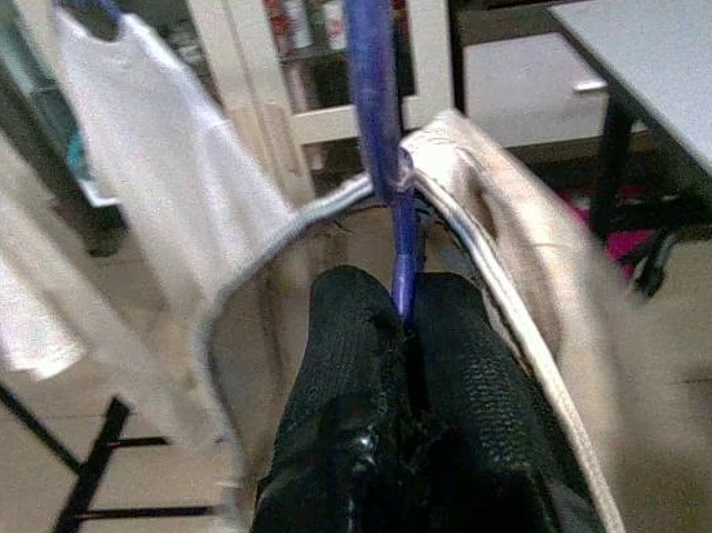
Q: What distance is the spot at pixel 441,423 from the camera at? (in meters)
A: About 0.063 m.
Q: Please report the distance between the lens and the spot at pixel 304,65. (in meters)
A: I'd estimate 0.895 m.
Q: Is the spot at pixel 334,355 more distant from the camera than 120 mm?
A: no
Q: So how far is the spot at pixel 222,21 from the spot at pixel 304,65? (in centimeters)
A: Roughly 15.2 cm in a straight line.
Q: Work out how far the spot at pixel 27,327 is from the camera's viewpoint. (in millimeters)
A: The depth is 482 mm.
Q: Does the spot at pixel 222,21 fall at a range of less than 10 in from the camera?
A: no
